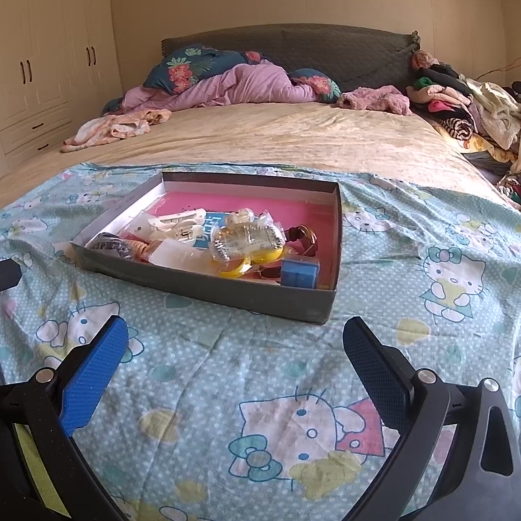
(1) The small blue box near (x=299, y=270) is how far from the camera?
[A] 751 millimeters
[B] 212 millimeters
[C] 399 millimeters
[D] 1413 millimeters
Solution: B
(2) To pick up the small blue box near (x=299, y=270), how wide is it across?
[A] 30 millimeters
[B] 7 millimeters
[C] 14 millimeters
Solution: A
